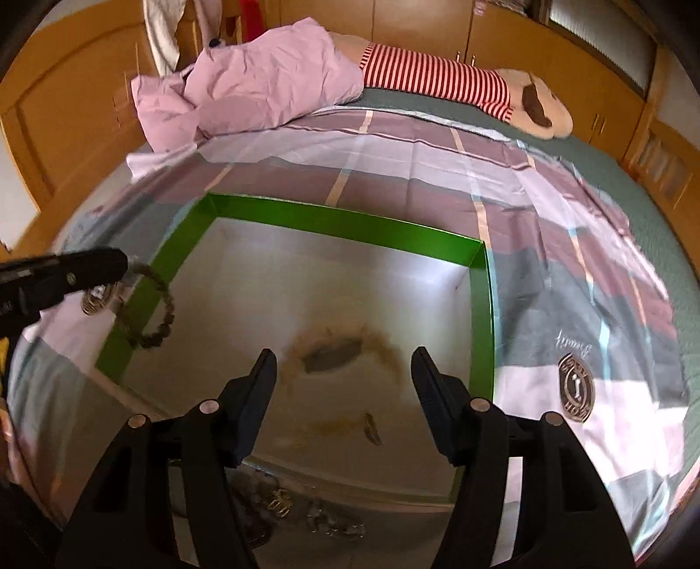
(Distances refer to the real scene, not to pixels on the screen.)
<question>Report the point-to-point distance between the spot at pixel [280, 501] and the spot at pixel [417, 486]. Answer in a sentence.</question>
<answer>Between the spot at pixel [280, 501] and the spot at pixel [417, 486], the distance is 4.2 in.</answer>
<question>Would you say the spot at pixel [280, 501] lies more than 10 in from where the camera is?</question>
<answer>Nope.</answer>
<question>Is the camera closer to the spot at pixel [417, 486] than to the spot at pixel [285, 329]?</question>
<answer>Yep.</answer>
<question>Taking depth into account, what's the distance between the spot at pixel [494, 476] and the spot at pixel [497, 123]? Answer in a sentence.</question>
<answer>The segment joining the spot at pixel [494, 476] and the spot at pixel [497, 123] has a length of 35.9 in.</answer>
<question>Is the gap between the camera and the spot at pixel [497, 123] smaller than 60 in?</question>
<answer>Yep.</answer>
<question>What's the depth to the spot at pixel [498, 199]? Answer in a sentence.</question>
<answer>The camera sees the spot at pixel [498, 199] at a depth of 14.5 in.</answer>
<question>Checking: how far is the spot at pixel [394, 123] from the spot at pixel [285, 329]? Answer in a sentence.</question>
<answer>The spot at pixel [394, 123] and the spot at pixel [285, 329] sit about 20.2 in from each other.</answer>
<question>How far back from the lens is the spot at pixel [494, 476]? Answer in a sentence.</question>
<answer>The depth of the spot at pixel [494, 476] is 1.7 in.</answer>
